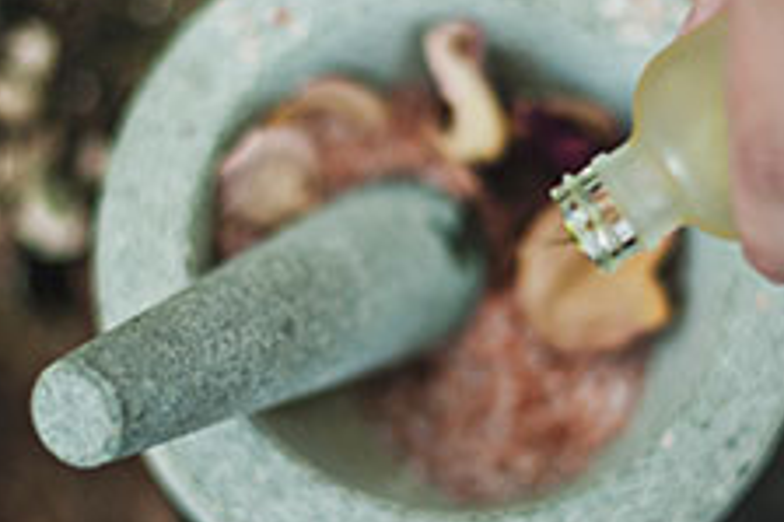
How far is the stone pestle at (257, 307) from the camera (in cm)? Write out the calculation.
Edges: (42, 446), (476, 230)
True span ≈ 10.2 cm
Apparent span = √((476 − 42)² + (446 − 230)²) = 485 px
Focal length ≈ 1840 px
Depth = focal length × true span / apparent span = 1840 × 10.2 / 485 = 38.7 cm
